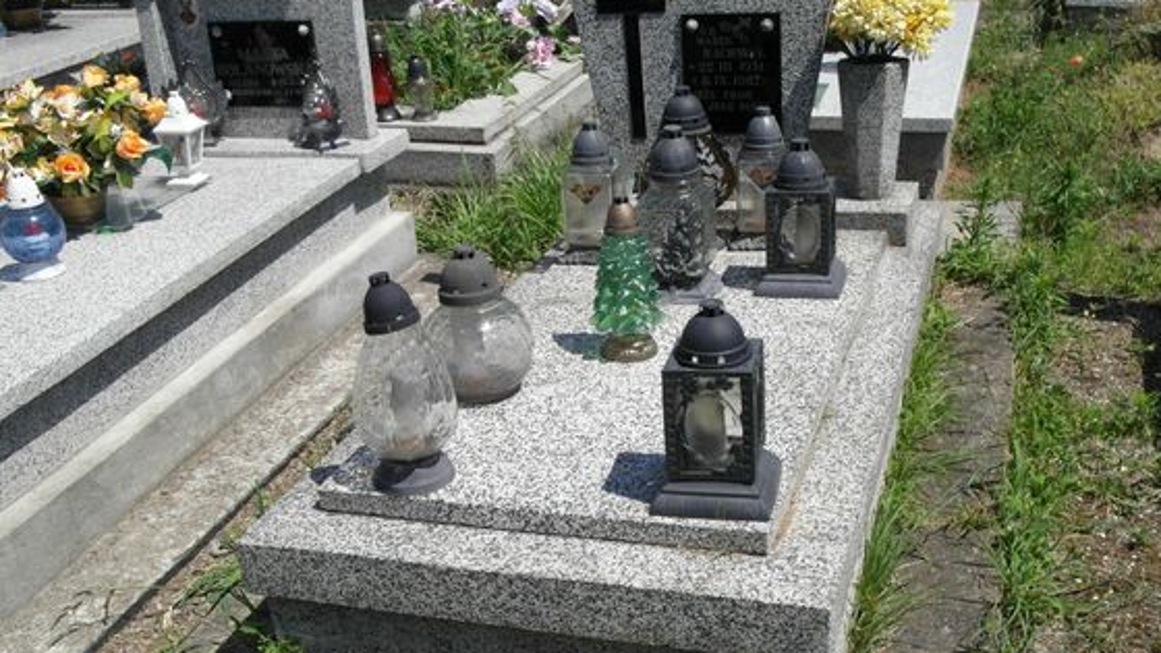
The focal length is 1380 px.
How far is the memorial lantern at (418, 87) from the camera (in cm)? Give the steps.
Edge pixels: (414, 55), (423, 120)
Actual size ≈ 23.0 cm
Apparent size = √((423 − 414)² + (120 − 55)²) = 66 px
Distance from the camera = focal length × actual size / apparent size = 1380 × 23.0 / 66 = 480.9 cm
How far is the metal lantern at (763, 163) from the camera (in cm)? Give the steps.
Edge pixels: (771, 111), (740, 234)
Actual size ≈ 29.7 cm
Apparent size = √((771 − 740)² + (234 − 111)²) = 127 px
Distance from the camera = focal length × actual size / apparent size = 1380 × 29.7 / 127 = 322.7 cm
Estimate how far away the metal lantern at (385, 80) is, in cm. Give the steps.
Edge pixels: (376, 28), (388, 121)
Actual size ≈ 32.7 cm
Apparent size = √((388 − 376)² + (121 − 28)²) = 94 px
Distance from the camera = focal length × actual size / apparent size = 1380 × 32.7 / 94 = 480.1 cm
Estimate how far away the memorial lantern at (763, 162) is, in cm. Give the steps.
Edge pixels: (769, 108), (738, 232)
Actual size ≈ 29.9 cm
Apparent size = √((769 − 738)² + (232 − 108)²) = 128 px
Distance from the camera = focal length × actual size / apparent size = 1380 × 29.9 / 128 = 322.4 cm
